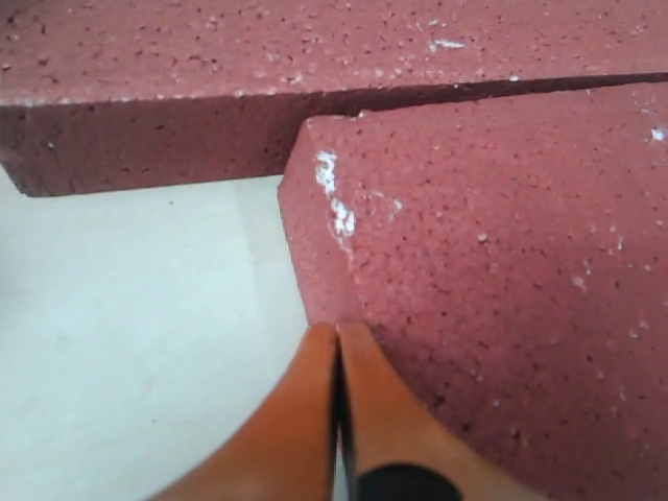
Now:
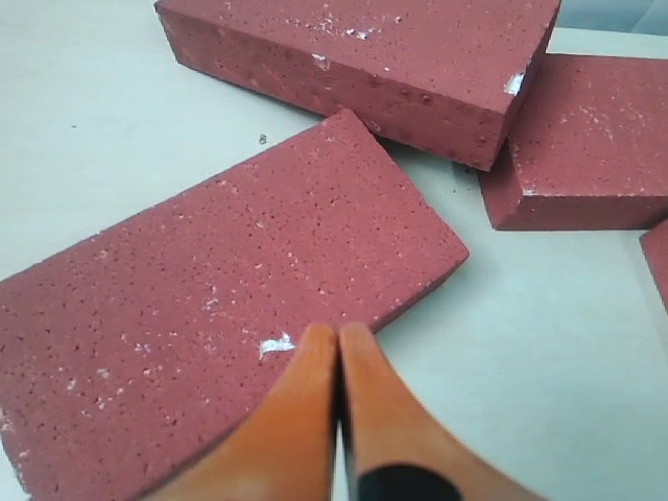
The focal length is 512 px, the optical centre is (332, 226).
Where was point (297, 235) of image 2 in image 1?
out of view
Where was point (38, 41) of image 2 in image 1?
out of view
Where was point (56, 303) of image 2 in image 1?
out of view
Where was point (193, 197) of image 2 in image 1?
out of view
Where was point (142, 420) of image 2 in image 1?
out of view
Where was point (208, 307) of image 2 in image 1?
out of view
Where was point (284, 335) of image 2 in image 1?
out of view
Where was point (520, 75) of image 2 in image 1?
out of view
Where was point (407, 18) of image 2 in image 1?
out of view
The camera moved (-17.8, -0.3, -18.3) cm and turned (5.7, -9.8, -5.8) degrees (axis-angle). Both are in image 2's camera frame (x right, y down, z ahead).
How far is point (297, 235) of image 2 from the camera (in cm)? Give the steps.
In image 1: out of view, so can't triangulate
Depth by eye ~ 27.9 cm
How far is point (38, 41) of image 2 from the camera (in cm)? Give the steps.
In image 1: out of view, so can't triangulate
Depth by eye ~ 37.5 cm
